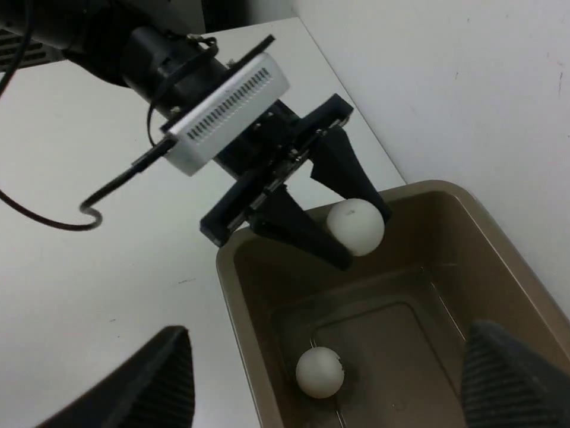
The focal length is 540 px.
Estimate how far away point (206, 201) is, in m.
0.615
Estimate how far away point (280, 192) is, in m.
0.364
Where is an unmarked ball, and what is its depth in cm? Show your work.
Location: (320, 373)
Edges: (320, 347), (320, 398)
Apparent span = 398 − 347 = 51 px
True span ≈ 4.0 cm
Distance from the camera = focal length × true span ÷ apparent span = 540 × 4.0 ÷ 51 = 42.4 cm
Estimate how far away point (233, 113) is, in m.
0.316
